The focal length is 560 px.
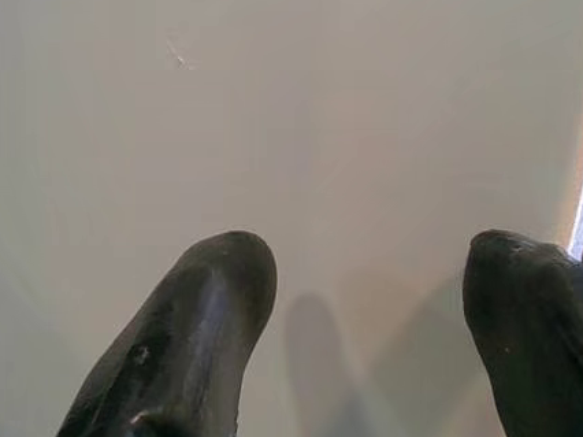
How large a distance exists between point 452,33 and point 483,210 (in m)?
0.039

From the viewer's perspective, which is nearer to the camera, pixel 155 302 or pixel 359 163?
pixel 155 302

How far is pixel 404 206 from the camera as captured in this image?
13.1 centimetres

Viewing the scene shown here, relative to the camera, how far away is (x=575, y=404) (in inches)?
2.40

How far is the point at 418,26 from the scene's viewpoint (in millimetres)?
117

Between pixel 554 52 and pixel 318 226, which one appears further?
pixel 318 226

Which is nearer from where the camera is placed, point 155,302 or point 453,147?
point 155,302

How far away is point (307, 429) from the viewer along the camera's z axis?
0.158 m

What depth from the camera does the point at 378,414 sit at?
0.146 metres

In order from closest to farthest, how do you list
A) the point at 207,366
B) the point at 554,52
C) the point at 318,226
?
1. the point at 207,366
2. the point at 554,52
3. the point at 318,226

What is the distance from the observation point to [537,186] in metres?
0.116

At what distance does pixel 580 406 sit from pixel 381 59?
86mm

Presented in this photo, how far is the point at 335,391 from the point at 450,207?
0.191 feet

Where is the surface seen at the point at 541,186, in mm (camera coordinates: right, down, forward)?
(53, -7, 116)

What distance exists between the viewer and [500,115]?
4.58 inches

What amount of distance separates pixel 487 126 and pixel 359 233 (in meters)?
0.039

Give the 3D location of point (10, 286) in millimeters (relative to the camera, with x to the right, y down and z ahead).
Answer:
(-118, 29, 237)

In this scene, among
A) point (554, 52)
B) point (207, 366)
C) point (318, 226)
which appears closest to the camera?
point (207, 366)

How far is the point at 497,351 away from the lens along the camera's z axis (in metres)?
0.084

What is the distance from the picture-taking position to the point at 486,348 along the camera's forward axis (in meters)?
0.090

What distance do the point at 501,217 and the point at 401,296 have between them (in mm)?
31

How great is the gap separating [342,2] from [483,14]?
33mm

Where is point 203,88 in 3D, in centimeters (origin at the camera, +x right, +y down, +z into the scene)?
(-2.4, -3.6, 15.6)
